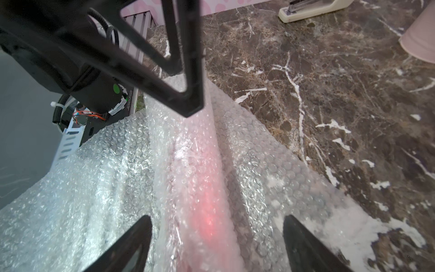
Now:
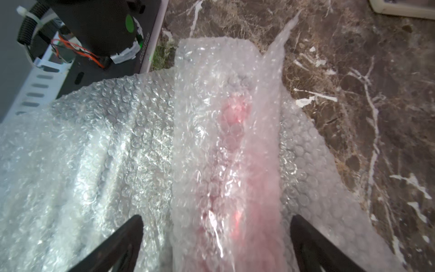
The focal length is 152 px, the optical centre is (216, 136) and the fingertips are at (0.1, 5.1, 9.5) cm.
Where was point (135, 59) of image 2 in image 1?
[124, 109]
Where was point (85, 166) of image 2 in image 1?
[101, 179]
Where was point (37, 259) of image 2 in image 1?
[79, 247]
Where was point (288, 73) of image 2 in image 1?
[228, 83]
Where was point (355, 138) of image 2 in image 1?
[284, 109]
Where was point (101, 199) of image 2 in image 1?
[113, 196]
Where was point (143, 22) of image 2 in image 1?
[125, 85]
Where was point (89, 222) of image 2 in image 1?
[108, 212]
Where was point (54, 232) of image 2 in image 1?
[88, 227]
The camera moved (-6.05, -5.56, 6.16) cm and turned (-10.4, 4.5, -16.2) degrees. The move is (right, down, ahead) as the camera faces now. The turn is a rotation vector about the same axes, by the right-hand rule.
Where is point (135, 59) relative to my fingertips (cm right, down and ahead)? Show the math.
In image 1: (124, 109)
Lens distortion: small
Corrected for the turn = (124, 109) rotated by (10.4, -4.5, 16.2) degrees = (117, 47)
Parallax in x = 117 - 135 = -18 px
Pixels from centre = 117 - 216 = -99 px
Depth = (focal length × move right - pixels from centre × move ahead) / parallax = (152 × (-6.05) - (-99) × 6.16) / (-18) = (-919.6 - (-609.84)) / (-18) = -309.76 / (-18) = 17.2 cm
Right of the camera ≈ -9.1 cm
Down from the camera ≈ -8.1 cm
From the fingertips = (right, down, depth) - fingertips = (-9.1, -8.1, 17.2) - (0.1, 5.1, 9.5) = (-9.2, -13.2, 7.7) cm
Between the fingers? no
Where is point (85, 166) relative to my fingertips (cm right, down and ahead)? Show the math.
In image 1: (101, 179)
Lens distortion: small
Corrected for the turn = (101, 179) rotated by (10.4, -4.5, 16.2) degrees = (79, 116)
Parallax in y = 116 - 166 = -50 px
Pixels from centre = 116 - 136 = -20 px
Depth = (focal length × move down - pixels from centre × move ahead) / parallax = (152 × (-5.56) - (-20) × 6.16) / (-50) = (-845.12 - (-123.2)) / (-50) = -721.92 / (-50) = 14.4 cm
Right of the camera ≈ -12.3 cm
Down from the camera ≈ 2.6 cm
From the fingertips = (right, down, depth) - fingertips = (-12.3, 2.6, 14.4) - (0.1, 5.1, 9.5) = (-12.4, -2.5, 4.9) cm
Between the fingers? no
